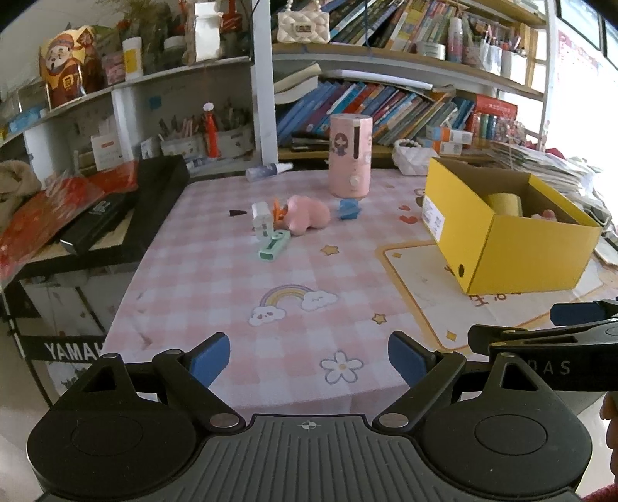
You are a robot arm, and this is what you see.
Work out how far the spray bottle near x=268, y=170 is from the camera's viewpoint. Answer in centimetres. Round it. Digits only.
66

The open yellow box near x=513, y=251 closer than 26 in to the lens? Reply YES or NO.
YES.

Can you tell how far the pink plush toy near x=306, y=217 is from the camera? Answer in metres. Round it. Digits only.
0.45

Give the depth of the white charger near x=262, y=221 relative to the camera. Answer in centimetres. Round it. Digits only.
43

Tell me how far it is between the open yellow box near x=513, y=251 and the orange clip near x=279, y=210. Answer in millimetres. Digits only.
342

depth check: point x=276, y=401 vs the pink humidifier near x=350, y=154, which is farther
pink humidifier near x=350, y=154

